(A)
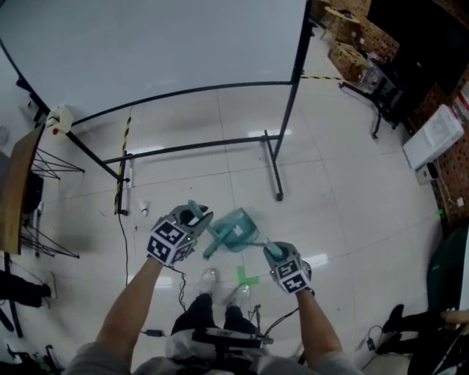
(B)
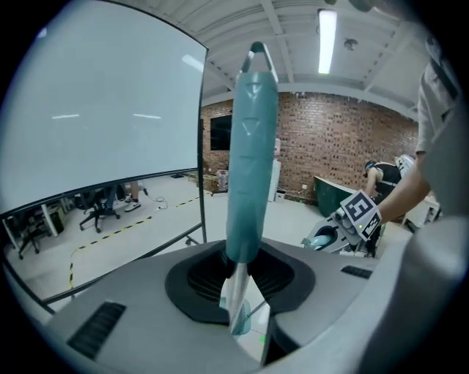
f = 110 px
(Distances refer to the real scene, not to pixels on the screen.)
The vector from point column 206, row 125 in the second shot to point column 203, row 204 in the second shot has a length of 3.13 meters.
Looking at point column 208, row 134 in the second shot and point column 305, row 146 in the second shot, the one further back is point column 208, row 134 in the second shot.
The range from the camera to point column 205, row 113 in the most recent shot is 3.07 meters.
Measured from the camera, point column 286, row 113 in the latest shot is 2.05 meters away.
